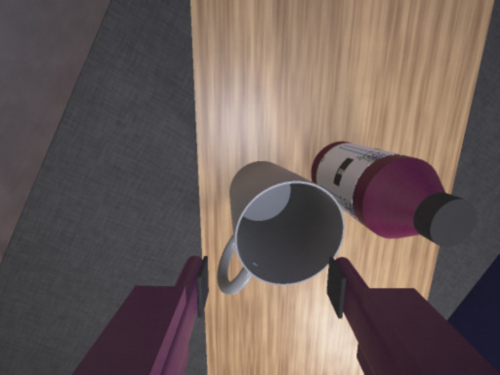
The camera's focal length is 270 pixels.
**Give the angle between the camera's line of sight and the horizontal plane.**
roughly 71°

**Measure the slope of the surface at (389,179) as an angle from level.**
roughly 57°

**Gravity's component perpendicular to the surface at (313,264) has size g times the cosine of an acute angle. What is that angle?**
roughly 88°

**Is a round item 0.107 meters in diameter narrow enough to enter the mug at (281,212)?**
no

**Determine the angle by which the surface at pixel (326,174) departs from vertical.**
roughly 0°

